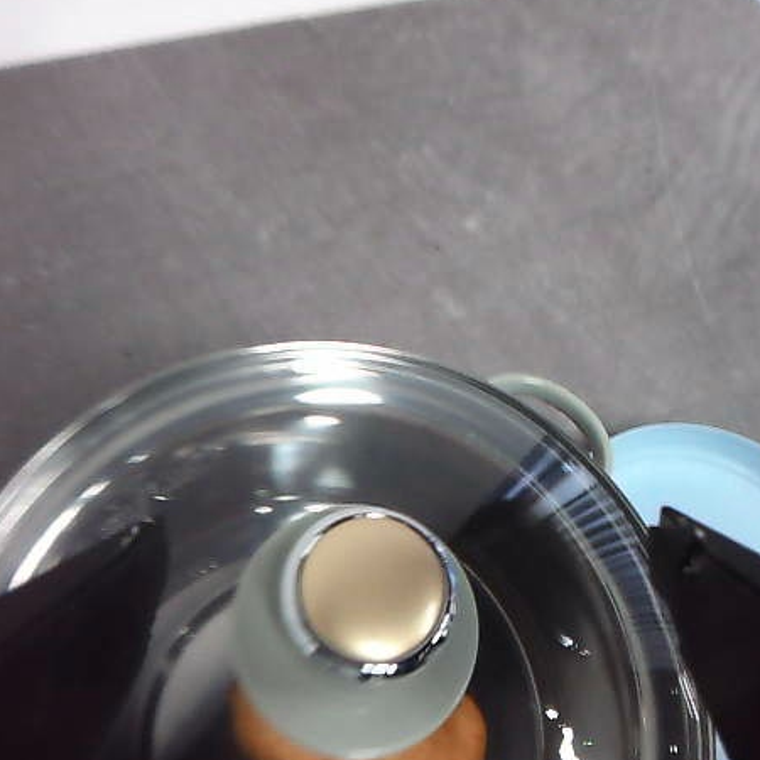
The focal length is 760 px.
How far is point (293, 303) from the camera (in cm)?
50.2
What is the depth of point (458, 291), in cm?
53.7
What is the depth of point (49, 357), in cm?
44.5
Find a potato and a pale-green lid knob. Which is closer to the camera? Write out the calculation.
Potato: at (439, 754), depth ~ 26.2 cm
Pale-green lid knob: at (357, 625), depth ~ 19.5 cm
Comparison: 19.5 < 26.2
Closer to the camera: pale-green lid knob
